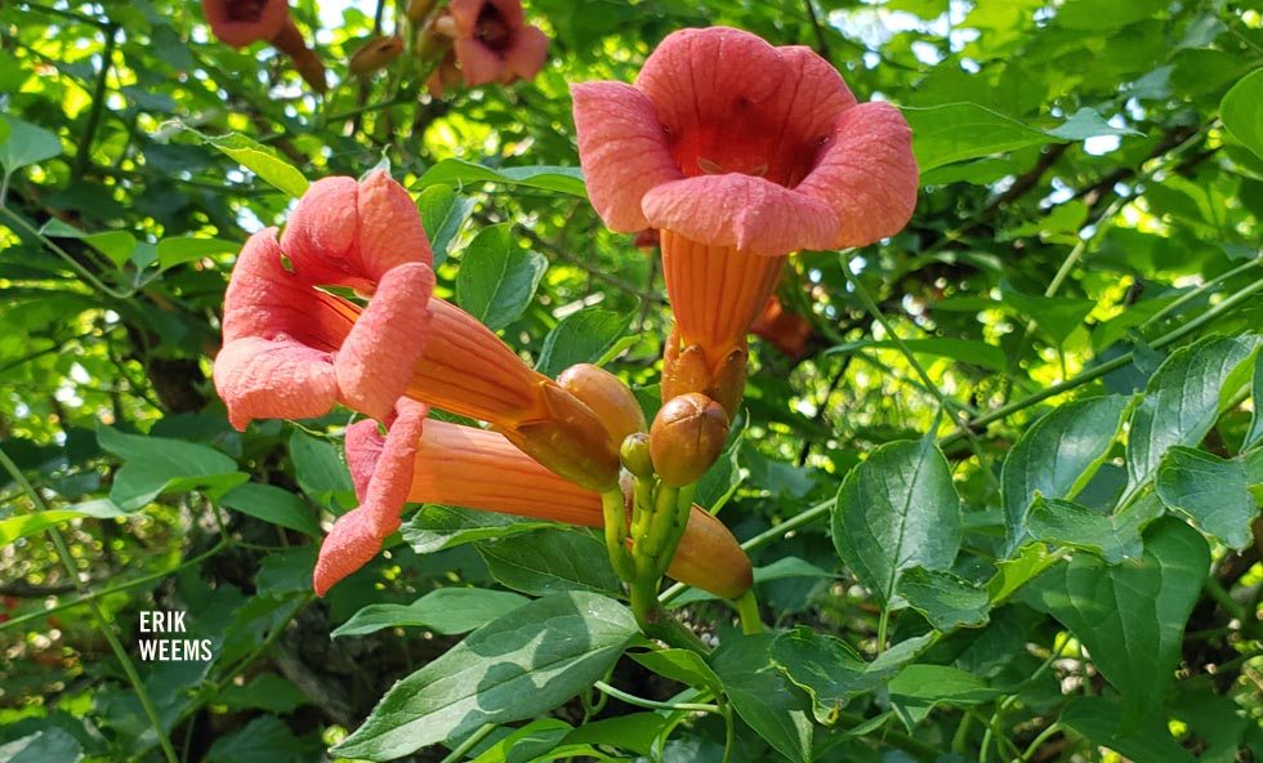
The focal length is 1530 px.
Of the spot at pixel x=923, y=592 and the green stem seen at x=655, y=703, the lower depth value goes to the spot at pixel x=923, y=592.
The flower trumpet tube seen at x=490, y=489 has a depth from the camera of 26.4 centimetres.
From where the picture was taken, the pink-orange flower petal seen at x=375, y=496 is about 23.9 centimetres away.
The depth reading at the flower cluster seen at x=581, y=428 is 25.4 centimetres.
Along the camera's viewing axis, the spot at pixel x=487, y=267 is 30.7 centimetres out.
